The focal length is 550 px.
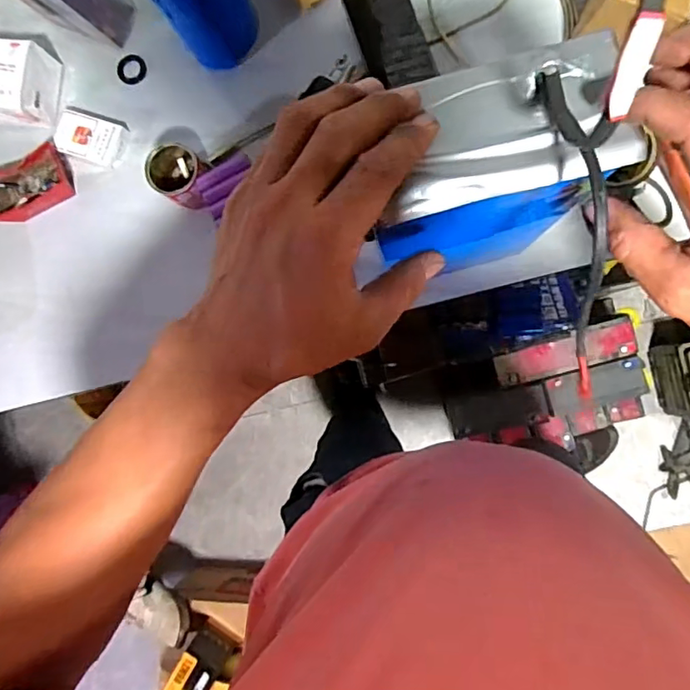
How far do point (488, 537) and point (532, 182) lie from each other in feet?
0.652

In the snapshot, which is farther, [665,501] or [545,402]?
[665,501]

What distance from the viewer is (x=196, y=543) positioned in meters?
1.463

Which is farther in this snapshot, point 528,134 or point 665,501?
point 665,501

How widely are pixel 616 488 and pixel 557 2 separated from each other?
1.120m

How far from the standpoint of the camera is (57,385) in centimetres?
76.9

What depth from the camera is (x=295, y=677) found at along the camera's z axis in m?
0.241

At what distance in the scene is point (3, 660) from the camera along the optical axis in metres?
0.285

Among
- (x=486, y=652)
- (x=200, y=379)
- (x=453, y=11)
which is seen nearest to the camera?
(x=486, y=652)

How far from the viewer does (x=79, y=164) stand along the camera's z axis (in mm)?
698

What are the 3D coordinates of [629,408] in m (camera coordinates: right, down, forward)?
(0.594, 0.129, 1.153)

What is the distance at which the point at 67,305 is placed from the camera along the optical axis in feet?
2.442

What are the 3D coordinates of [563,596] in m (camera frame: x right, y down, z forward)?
(0.104, 0.118, 0.269)

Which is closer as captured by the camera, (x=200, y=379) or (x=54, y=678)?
(x=200, y=379)

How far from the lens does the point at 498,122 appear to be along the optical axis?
0.299 m

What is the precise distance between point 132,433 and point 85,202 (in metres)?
0.536

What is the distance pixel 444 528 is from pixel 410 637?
0.085 meters

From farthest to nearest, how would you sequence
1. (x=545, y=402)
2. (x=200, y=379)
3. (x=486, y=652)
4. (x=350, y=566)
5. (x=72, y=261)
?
1. (x=545, y=402)
2. (x=72, y=261)
3. (x=350, y=566)
4. (x=200, y=379)
5. (x=486, y=652)

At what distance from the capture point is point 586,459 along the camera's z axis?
128.9 centimetres

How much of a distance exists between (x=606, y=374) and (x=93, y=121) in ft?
3.359

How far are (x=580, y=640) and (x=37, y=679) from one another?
0.293 meters

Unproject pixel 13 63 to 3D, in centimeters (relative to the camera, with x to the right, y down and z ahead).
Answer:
(-40.2, -34.3, 64.0)

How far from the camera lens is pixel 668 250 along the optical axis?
0.907 feet
